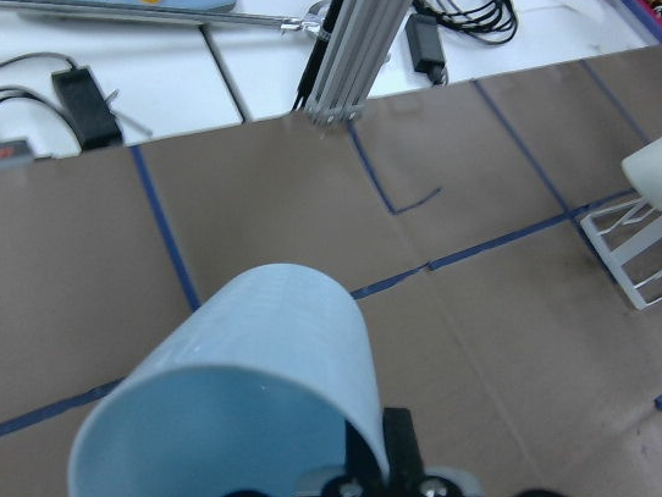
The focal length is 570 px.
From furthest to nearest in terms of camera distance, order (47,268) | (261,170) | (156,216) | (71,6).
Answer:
(71,6) > (261,170) > (156,216) > (47,268)

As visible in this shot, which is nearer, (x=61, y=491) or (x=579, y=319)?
(x=61, y=491)

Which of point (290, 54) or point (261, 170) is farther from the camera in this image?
point (290, 54)

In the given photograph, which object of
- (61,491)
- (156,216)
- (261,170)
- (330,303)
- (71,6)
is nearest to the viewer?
(330,303)

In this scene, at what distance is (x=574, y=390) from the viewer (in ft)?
1.974

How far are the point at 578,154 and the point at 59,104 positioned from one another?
2.243 ft

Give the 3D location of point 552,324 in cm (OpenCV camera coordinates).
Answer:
(25.0, 8.5, 63.6)

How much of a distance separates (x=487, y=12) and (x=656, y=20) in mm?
408

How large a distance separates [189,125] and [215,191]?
16.9cm

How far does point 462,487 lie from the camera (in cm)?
12.0

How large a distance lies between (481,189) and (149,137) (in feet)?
1.365

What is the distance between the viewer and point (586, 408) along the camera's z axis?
59.5 cm

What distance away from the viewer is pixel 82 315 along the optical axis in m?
0.495

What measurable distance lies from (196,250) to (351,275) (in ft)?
0.522

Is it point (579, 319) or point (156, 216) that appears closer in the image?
point (156, 216)

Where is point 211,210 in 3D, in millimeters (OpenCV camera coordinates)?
(-122, -39, 582)

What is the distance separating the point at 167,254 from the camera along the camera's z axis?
21.50 inches

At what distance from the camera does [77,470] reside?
135mm

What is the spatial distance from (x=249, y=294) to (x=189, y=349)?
0.036 meters

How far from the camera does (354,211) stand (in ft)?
2.079

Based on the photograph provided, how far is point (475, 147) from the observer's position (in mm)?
744

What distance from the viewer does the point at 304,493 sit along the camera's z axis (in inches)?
4.78

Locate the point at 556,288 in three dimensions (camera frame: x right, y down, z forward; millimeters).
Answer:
(266, 47, 664)
